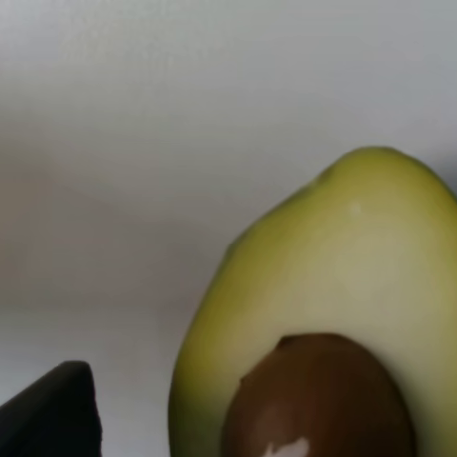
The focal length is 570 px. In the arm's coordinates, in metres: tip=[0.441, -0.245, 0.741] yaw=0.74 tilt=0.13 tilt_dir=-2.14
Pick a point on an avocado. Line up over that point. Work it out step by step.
Avocado: at (377, 286)
Spot straight below the gripper: (322, 379)
Gap right in the picture: about 0.010 m
Gap up in the picture: about 0.025 m
Picture right, in the arm's axes = (cos(yaw), sin(yaw)) = (cos(0.74), sin(0.74)) = (0.738, 0.674)
Picture up, in the arm's axes = (-sin(yaw), cos(yaw)) = (-0.674, 0.738)
Move = gap right * picture right + gap up * picture up = 0.010 * (0.738, 0.674) + 0.025 * (-0.674, 0.738) = (-0.009, 0.025) m
Target = tip + move = (0.441, -0.245) + (-0.009, 0.025) = (0.432, -0.220) m
Distance to move = sqrt((-0.009)^2 + 0.025^2) = 0.027 m
Lined up already (within 0.02 m)? 0.027 >= 0.02, so no
